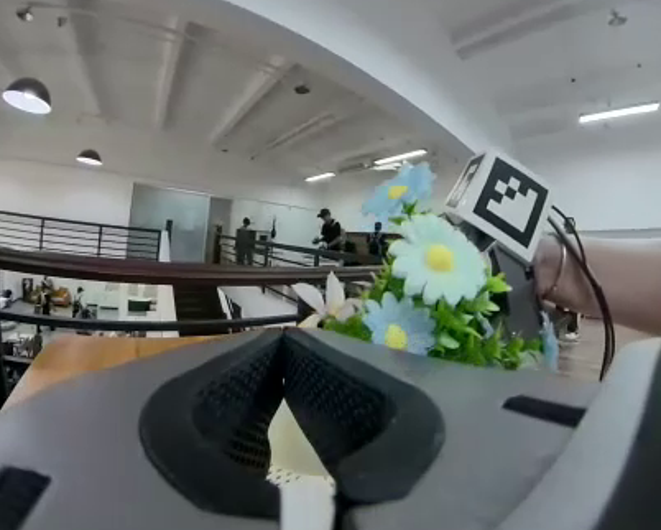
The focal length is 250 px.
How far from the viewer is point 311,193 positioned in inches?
258.41

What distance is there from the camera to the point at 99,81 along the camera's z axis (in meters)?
2.384

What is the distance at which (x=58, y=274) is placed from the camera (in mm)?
524

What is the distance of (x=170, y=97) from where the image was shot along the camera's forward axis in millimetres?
3407

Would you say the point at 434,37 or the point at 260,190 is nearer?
the point at 434,37

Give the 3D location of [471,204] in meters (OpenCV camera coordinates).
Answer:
(0.109, -0.041, 0.180)

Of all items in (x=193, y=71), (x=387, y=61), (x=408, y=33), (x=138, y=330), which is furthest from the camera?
(x=193, y=71)

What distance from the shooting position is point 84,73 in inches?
80.04

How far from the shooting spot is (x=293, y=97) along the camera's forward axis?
3.559 metres

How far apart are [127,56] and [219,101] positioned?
6.217ft

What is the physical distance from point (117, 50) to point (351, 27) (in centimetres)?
370.3

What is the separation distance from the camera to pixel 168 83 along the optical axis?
286.3cm

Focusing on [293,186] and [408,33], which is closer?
[408,33]

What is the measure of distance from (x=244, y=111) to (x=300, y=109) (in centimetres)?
109.0

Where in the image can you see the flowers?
[434,287]

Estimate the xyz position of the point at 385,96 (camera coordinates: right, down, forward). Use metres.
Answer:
(0.429, -1.133, 1.473)

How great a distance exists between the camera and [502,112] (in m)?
3.403

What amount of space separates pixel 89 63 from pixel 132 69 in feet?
2.536
